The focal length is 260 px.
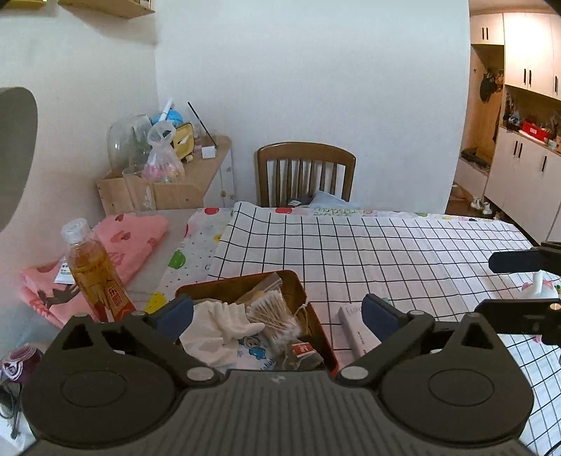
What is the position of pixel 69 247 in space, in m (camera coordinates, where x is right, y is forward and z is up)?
(-0.286, 0.276, -0.018)

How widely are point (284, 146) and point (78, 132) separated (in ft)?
2.86

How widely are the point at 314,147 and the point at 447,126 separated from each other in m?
0.81

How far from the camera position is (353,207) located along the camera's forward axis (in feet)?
3.81

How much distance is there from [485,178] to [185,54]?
2.98m

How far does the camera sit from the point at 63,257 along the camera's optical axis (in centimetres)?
47.1

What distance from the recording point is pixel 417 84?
3.413 feet

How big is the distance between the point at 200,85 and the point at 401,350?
130.1cm

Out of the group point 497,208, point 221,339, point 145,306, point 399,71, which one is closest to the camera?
point 221,339

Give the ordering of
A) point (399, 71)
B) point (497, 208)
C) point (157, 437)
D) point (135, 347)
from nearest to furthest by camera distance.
1. point (157, 437)
2. point (135, 347)
3. point (399, 71)
4. point (497, 208)

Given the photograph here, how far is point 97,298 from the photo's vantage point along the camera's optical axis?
1.022ft

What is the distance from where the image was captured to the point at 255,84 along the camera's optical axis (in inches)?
42.23

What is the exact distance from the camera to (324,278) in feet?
1.56

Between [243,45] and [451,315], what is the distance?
4.115 feet

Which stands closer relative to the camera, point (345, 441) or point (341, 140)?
point (345, 441)

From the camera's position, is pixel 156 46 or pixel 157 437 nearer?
pixel 157 437

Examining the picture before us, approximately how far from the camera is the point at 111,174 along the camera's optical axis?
0.69 meters

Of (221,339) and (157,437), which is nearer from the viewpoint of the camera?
(157,437)

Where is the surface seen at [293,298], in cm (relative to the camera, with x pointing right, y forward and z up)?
(2.4, 40.5, -10.2)

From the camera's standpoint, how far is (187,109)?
110.9 cm

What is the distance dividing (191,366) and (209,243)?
20.51 inches

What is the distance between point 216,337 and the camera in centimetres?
28.1

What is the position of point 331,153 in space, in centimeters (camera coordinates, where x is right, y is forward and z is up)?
(24.4, 113.3, 36.1)
